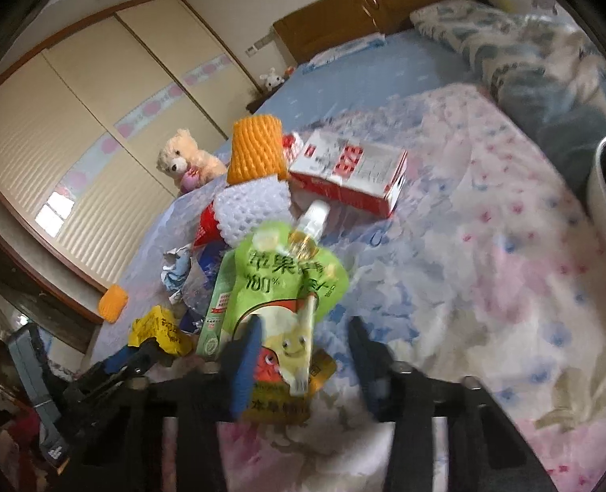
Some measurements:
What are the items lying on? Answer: A bed with a floral cover
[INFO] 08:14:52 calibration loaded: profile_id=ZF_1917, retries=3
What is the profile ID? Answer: The profile ID is ZF_1917.
Range to the flowered bedspread at (497, 264)? Measure in centimeters. Tell me briefly. Answer: It's roughly 10.7 centimeters from the lens.
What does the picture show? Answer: A gripper faces a bed with a floral cover, where a green pouch, a red-and-white carton, foam-net-wrapped items and a teddy bear are gathered.
How much distance lies between the flowered bedspread at (497, 264) and the red-and-white carton at (350, 170), point to point? Measure in centimeters. Tell me briefly. Answer: Looks like 12.0 centimeters.
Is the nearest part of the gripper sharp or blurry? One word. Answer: Blurry
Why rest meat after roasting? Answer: Resting lets the juices settle back through the meat, so less is lost when it is cut.
